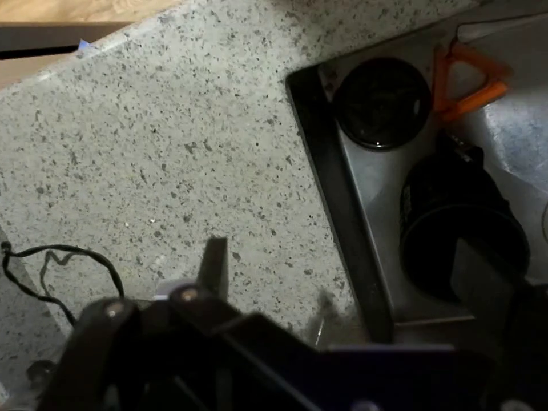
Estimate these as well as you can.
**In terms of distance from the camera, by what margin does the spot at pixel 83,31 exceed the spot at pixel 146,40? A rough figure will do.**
About 47 cm

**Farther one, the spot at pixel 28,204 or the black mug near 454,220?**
The spot at pixel 28,204

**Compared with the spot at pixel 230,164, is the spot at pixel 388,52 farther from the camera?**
Yes

